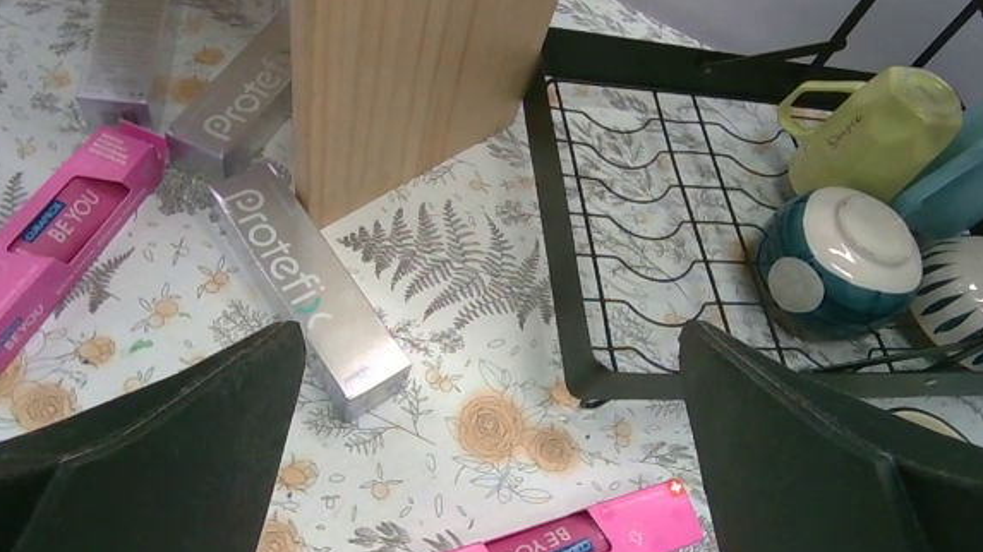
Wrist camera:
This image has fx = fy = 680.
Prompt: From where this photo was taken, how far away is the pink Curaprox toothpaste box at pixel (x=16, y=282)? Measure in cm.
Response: I'd estimate 36.8cm.

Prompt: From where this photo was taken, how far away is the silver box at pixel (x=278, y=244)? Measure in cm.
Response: I'd estimate 41.2cm.

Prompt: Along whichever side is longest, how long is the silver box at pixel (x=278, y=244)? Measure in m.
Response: Maybe 0.171m.

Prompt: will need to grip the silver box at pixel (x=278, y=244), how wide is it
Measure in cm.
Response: Somewhere near 4.5cm.

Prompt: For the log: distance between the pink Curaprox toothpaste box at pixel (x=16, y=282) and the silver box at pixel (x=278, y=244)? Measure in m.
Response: About 0.141m.

